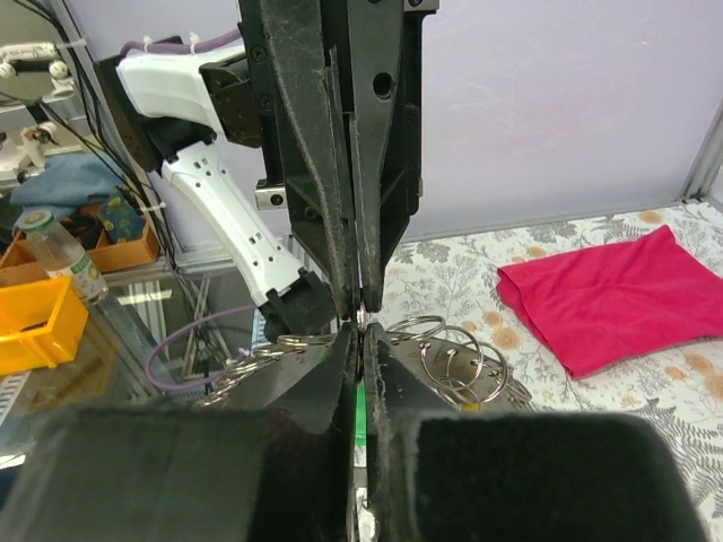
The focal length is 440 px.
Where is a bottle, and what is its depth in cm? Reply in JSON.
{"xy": [59, 253], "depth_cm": 67.9}
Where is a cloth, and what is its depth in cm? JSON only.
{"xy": [603, 305], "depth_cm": 62.9}
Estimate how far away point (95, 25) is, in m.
0.591
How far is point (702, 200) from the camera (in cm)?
84.2
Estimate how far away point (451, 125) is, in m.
0.742
